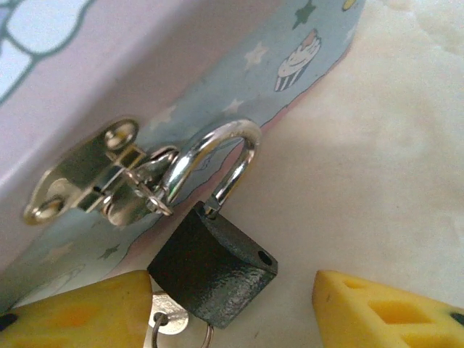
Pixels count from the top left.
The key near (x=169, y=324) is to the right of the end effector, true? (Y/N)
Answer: N
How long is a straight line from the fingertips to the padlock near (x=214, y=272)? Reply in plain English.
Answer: Distance from the claw tips to the padlock near (x=214, y=272) is estimated at 1.4 centimetres.
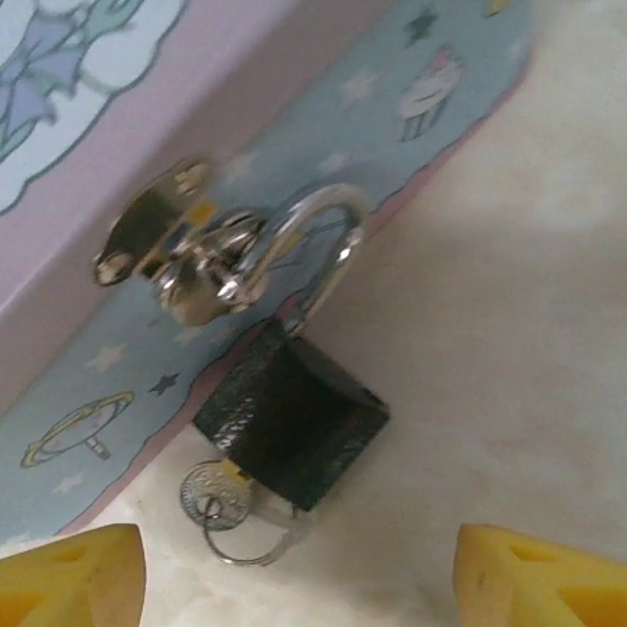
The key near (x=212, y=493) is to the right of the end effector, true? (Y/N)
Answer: N
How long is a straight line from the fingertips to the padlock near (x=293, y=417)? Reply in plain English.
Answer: Distance from the claw tips to the padlock near (x=293, y=417) is estimated at 2.7 centimetres.
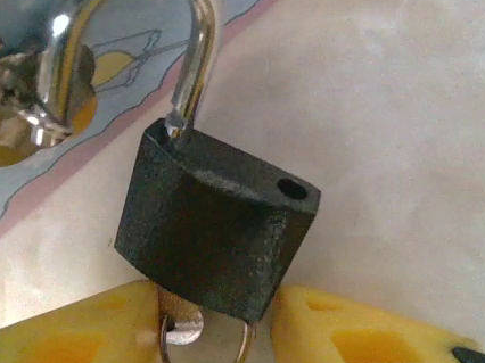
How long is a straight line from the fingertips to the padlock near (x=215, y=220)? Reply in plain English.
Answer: Distance from the claw tips to the padlock near (x=215, y=220) is estimated at 2.9 centimetres.
